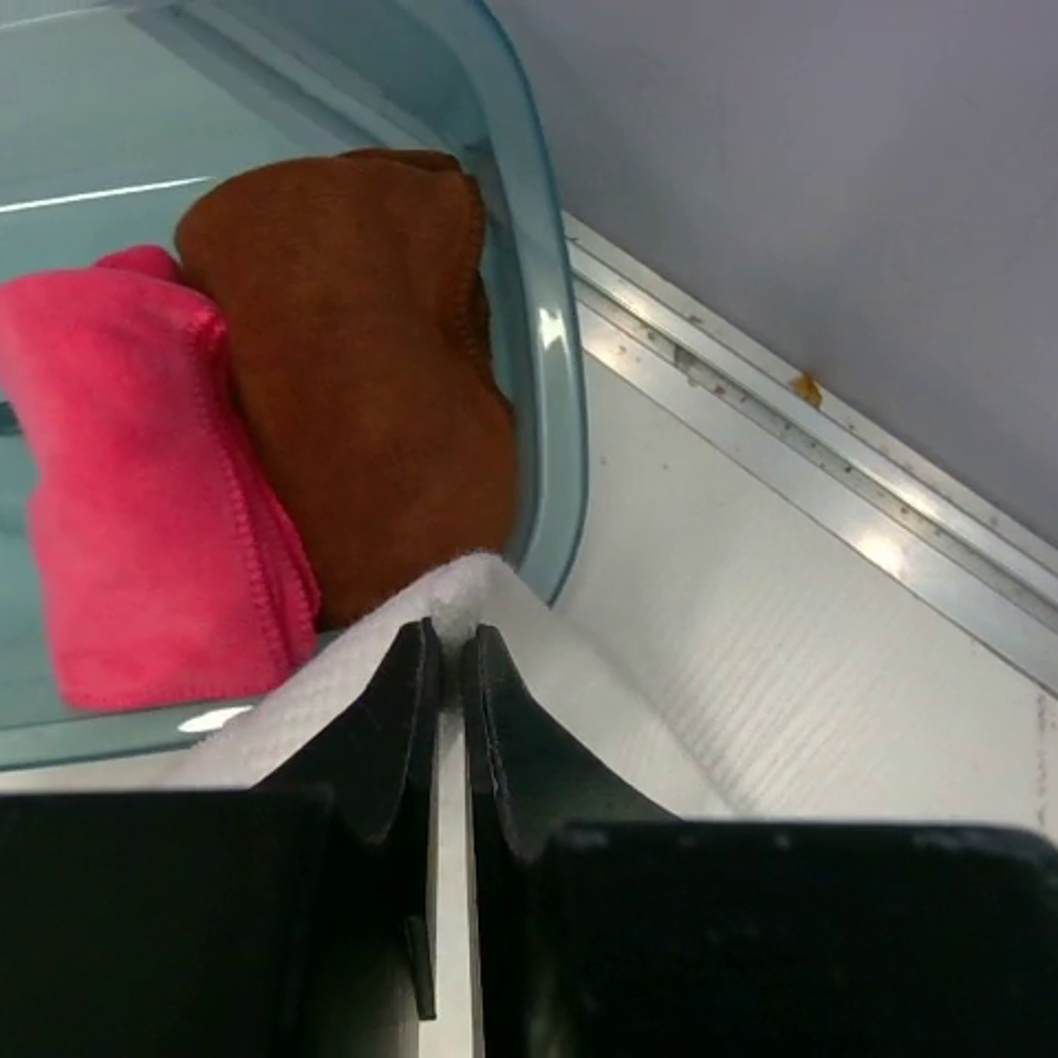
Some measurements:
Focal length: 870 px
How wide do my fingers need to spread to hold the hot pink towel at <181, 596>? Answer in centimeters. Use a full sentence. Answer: Width-wise, the hot pink towel at <181, 596> comes in at 7.4 centimeters.
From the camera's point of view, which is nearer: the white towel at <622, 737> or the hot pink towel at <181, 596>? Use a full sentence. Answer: Of the white towel at <622, 737> and the hot pink towel at <181, 596>, the camera is closer to the hot pink towel.
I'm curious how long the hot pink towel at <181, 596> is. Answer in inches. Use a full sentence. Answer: A ruler laid along the hot pink towel at <181, 596> would read about 5.6 inches.
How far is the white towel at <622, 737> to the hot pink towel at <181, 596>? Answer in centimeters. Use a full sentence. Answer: Measured point to point, the white towel at <622, 737> and the hot pink towel at <181, 596> are 16.9 centimeters apart.
